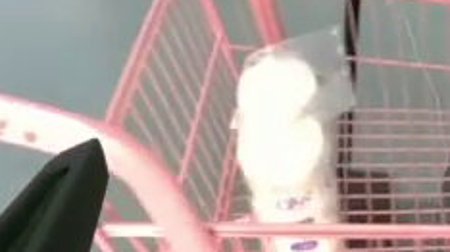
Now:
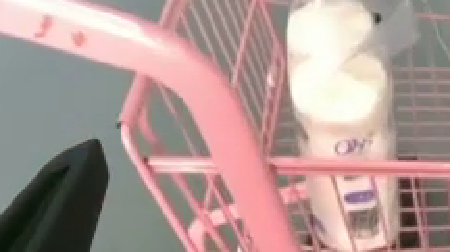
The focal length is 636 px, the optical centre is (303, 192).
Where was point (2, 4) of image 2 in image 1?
out of view
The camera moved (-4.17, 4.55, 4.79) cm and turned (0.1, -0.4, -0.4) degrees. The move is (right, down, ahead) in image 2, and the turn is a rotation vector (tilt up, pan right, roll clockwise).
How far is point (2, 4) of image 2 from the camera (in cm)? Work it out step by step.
In image 1: out of view, so can't triangulate
Depth by eye ≈ 31.2 cm
